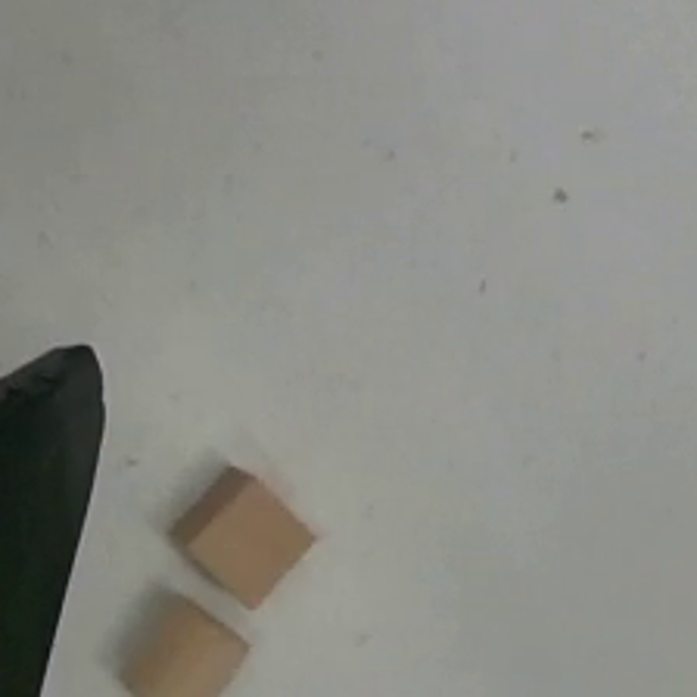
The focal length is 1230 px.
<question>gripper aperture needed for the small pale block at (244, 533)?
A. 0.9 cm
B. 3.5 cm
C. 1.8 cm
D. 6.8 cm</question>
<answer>B.</answer>
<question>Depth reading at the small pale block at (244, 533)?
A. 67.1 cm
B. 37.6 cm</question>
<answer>B.</answer>
